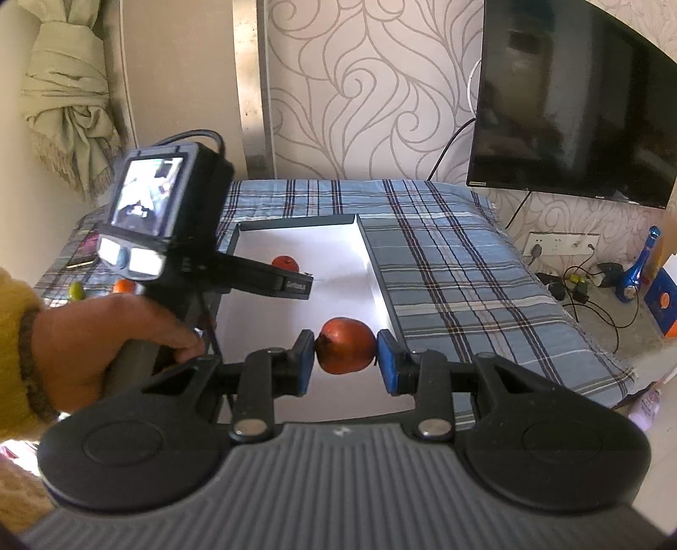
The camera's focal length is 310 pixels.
the point at (x=361, y=66) z-depth	586 millimetres
point-to-point distance the point at (x=476, y=386)–the point at (x=564, y=84)	770 millimetres
range to the point at (x=564, y=84)	502 millimetres
viewer distance to the point at (x=471, y=386)	82 millimetres
how much farther the point at (x=396, y=76) is than the point at (x=116, y=290)	280 millimetres
